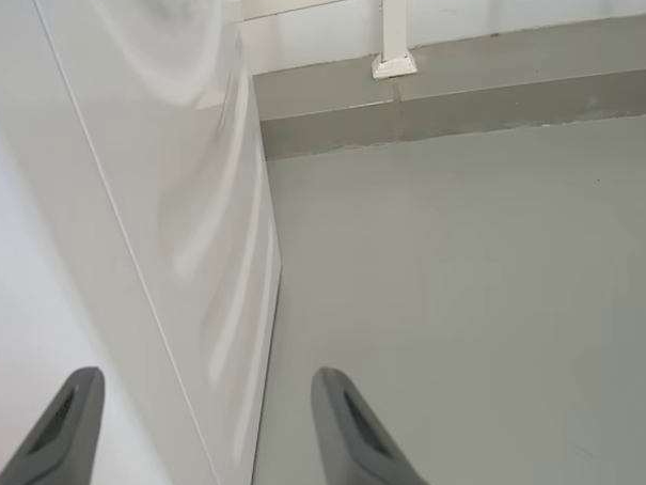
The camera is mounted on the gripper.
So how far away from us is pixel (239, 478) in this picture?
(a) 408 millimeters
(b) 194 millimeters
a
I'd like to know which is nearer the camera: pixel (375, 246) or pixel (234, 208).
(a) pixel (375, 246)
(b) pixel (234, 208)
b
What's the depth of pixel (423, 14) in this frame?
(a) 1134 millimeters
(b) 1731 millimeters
a
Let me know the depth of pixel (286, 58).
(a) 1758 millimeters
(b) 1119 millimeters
b
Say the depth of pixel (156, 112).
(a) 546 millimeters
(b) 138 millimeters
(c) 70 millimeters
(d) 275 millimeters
d
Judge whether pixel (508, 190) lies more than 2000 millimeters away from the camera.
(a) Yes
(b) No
b
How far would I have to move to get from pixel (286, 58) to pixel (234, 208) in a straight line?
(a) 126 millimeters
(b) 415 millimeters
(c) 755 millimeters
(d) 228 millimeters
c
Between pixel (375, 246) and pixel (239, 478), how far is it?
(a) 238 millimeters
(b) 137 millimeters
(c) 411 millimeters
c
